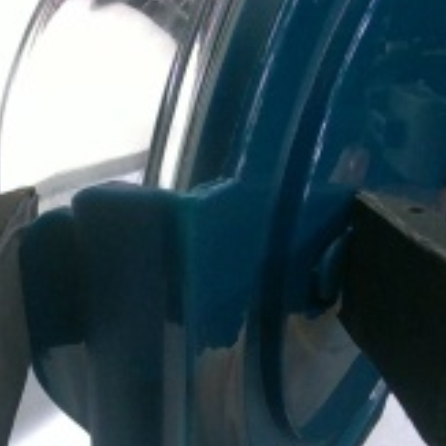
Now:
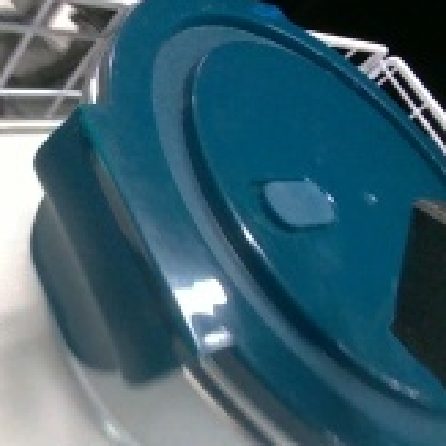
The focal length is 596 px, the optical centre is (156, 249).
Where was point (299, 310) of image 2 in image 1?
moved
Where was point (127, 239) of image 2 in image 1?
moved
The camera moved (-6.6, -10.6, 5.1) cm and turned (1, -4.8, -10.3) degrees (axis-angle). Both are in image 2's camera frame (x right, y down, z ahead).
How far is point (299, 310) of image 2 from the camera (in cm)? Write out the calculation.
Same point in image 1: it moved, so can't triangulate
Estimated depth ≈ 16.0 cm
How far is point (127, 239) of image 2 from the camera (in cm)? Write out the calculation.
Same point in image 1: it moved, so can't triangulate
Estimated depth ≈ 15.0 cm
